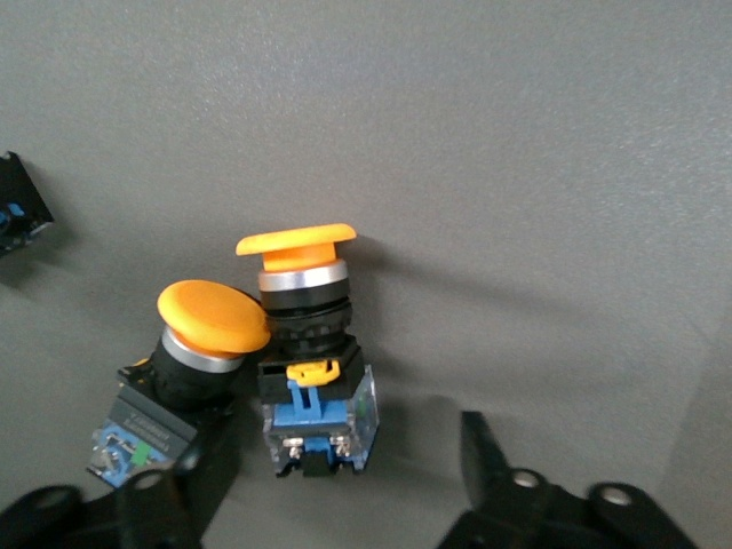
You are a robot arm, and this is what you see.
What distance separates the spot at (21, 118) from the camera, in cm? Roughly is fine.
17 centimeters
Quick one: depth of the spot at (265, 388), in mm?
139 millimeters
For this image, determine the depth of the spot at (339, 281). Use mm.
139 millimeters
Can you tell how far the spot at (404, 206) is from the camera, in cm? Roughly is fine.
16 centimeters
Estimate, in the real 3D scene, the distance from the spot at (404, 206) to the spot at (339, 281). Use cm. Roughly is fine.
4 centimeters
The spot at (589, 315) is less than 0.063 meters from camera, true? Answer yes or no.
no
